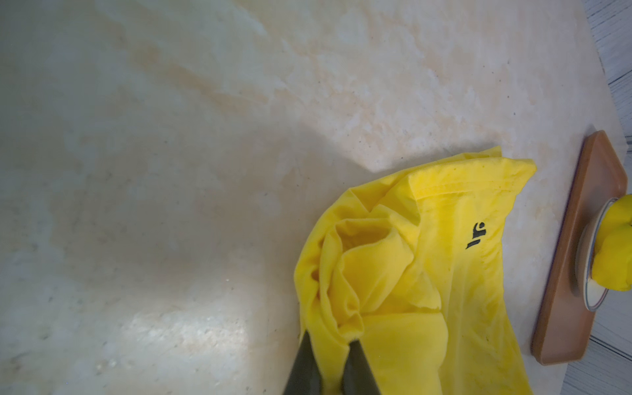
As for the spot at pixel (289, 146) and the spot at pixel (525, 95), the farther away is the spot at pixel (525, 95).
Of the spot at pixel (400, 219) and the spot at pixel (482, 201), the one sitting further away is the spot at pixel (482, 201).
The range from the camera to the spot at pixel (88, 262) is 9.9 centimetres.
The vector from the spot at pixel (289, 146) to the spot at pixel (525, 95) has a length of 31.6 centimetres.
